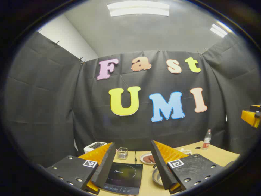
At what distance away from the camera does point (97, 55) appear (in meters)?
2.472

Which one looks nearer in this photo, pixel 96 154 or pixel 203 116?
pixel 96 154

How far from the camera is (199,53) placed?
99.8cm

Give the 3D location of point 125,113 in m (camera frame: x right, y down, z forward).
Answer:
(-0.054, 0.183, 0.899)

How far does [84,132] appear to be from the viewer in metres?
0.876

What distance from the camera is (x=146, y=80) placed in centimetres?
98.1

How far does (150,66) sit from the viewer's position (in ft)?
3.381

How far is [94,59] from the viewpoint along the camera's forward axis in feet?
4.050

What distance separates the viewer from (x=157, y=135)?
2.595ft

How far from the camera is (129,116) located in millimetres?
892

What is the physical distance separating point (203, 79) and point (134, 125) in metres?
1.140

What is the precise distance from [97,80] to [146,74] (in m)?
0.632

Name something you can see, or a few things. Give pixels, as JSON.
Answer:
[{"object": "black induction cooktop", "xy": [122, 177]}, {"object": "pot", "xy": [157, 177]}]

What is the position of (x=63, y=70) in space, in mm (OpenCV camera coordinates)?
(-921, -430, 863)

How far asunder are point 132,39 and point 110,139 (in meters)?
2.620

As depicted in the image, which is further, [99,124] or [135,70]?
[135,70]

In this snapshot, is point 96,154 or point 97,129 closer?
point 96,154

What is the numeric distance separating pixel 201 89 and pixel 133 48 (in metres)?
2.262
